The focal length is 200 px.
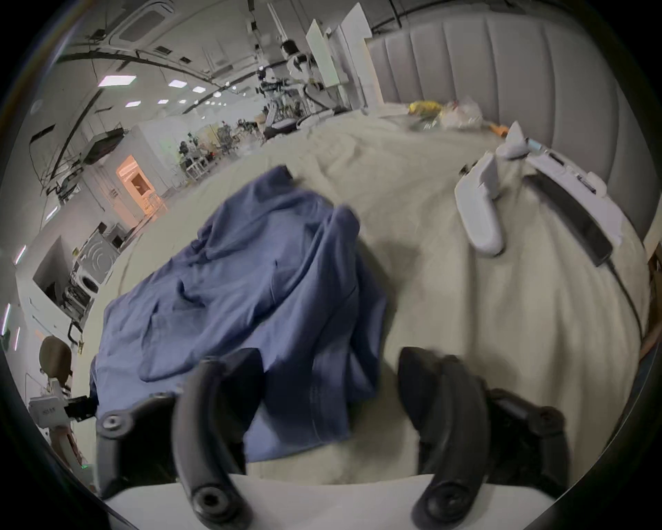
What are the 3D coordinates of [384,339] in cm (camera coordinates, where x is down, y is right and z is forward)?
(4.8, 3.5, 11.9)

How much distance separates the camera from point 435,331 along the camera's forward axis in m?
0.110

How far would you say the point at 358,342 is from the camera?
10.4 centimetres

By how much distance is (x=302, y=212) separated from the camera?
23.1cm

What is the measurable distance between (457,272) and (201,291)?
252 mm

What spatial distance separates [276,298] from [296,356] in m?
0.047

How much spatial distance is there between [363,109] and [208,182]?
0.728 metres

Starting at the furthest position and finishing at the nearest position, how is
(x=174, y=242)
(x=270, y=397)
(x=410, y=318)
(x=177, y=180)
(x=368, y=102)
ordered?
(x=177, y=180) → (x=368, y=102) → (x=174, y=242) → (x=410, y=318) → (x=270, y=397)

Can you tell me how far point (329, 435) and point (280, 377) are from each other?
3.7 cm

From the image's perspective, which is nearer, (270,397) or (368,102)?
(270,397)

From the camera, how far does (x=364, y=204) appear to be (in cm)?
21.8

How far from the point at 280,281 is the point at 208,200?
47.8cm

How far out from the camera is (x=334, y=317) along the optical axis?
9.9 centimetres

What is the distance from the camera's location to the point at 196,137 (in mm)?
4311

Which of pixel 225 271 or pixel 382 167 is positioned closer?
pixel 225 271

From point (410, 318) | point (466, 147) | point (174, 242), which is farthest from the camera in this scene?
point (174, 242)

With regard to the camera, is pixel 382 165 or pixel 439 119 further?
pixel 439 119

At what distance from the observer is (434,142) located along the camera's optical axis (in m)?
0.284

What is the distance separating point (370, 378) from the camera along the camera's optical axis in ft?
0.321

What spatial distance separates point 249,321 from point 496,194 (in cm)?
26.7

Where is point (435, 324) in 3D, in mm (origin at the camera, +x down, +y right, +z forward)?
(39, 69, 113)

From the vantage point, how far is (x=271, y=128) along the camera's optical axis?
115.82 inches

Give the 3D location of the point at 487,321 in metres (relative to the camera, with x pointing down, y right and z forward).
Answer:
(0.037, 0.104, 0.101)
